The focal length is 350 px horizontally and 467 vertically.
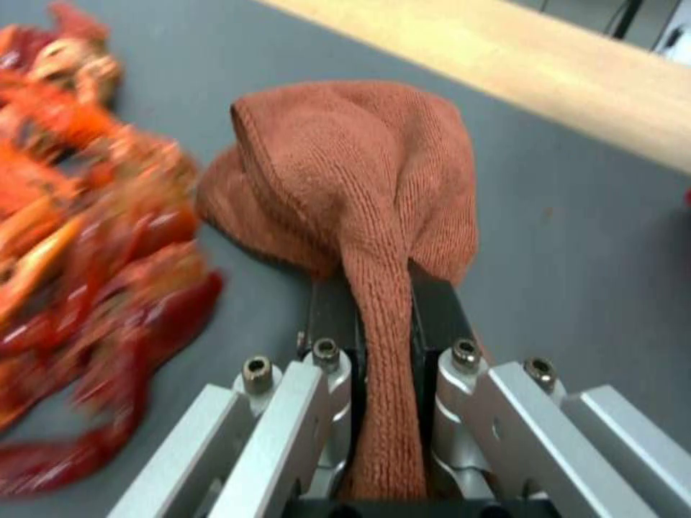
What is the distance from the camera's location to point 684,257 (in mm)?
222

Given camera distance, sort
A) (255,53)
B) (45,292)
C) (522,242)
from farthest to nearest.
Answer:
(255,53)
(522,242)
(45,292)

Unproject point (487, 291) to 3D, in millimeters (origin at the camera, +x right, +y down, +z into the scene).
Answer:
(71, 12, 173)

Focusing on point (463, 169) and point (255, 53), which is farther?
point (255, 53)

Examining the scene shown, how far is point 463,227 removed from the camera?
0.464 ft

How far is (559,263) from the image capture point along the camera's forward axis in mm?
197

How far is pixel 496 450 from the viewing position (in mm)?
75

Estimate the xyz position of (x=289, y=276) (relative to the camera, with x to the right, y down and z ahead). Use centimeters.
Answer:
(-2.5, 0.6, 15.9)

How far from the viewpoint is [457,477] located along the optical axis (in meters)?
0.088

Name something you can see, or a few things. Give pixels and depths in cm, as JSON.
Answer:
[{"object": "towel", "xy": [360, 188], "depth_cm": 11.3}]

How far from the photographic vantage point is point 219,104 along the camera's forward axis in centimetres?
23.0

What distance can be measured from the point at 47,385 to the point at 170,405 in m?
0.040

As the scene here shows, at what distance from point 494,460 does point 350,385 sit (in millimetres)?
35

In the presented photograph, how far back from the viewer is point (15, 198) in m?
0.131

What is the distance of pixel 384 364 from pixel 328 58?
24.8 centimetres

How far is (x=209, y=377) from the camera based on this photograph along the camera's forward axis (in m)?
0.129

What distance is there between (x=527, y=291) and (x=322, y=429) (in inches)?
5.56

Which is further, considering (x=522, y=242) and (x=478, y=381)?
(x=522, y=242)
